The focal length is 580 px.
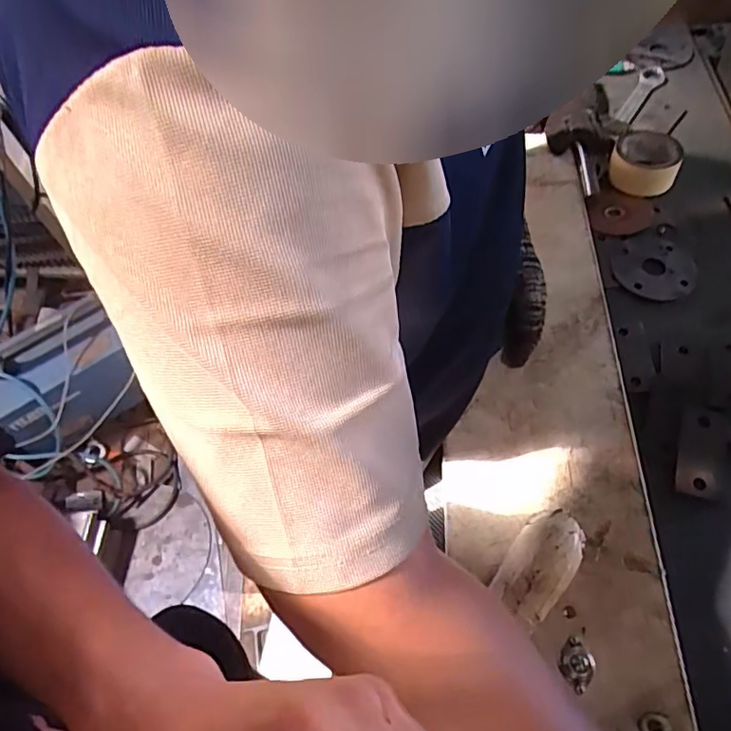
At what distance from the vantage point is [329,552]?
0.253 m

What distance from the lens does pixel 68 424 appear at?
1666 mm

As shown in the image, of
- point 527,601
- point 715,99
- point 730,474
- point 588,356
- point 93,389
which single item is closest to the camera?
point 527,601

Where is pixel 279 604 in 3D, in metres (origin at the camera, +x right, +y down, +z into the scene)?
(-0.040, 0.112, 0.272)

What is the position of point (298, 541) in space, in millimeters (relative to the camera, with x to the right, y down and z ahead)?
(-29, 77, 253)

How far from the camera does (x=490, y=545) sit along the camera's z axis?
60.0 cm

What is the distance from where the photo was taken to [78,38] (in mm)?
199

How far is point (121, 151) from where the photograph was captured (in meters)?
0.203

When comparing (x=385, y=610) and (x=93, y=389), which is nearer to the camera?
(x=385, y=610)

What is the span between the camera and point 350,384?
23.9 cm

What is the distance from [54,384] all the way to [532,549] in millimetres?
1385

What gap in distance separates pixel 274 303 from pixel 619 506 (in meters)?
0.517

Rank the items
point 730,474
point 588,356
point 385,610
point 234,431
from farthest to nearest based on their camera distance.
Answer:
point 588,356 > point 730,474 > point 385,610 > point 234,431

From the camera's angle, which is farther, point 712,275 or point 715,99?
point 715,99

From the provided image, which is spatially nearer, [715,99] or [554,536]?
[554,536]

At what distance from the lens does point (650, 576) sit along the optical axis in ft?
1.865

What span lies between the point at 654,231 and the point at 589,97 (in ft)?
0.880

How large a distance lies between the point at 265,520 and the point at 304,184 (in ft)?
0.470

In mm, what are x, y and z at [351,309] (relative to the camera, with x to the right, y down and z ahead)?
(-6, -22, 233)

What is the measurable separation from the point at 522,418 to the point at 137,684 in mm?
527

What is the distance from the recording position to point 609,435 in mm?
641

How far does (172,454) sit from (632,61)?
1.448m

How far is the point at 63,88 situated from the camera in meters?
0.212
